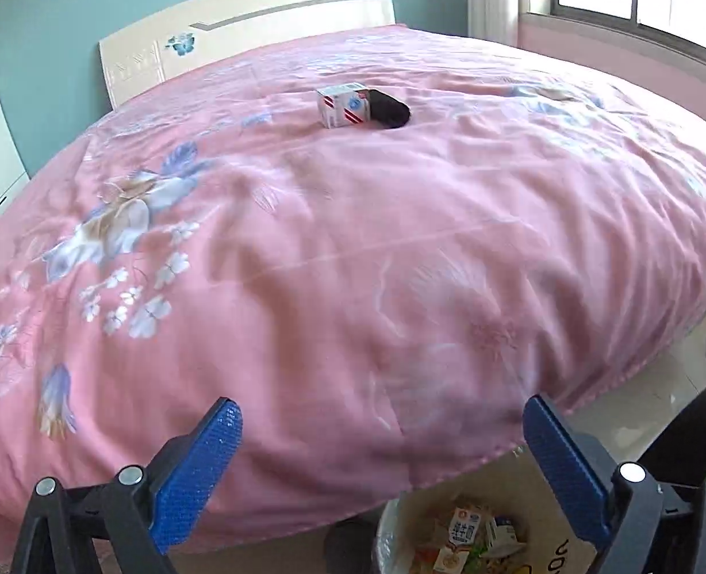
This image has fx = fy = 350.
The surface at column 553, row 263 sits 19.6 centimeters from the camera.
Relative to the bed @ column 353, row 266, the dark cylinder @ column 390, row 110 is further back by 16.6 centimeters.
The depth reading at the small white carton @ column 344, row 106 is 37.9 centimeters.
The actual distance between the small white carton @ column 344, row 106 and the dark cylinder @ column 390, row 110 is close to 5.7 centimeters.
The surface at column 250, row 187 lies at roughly 27.9 centimeters from the camera.
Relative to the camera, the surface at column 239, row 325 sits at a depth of 18.4 centimeters.
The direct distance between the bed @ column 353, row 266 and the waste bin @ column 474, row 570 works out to 53.9 centimeters.
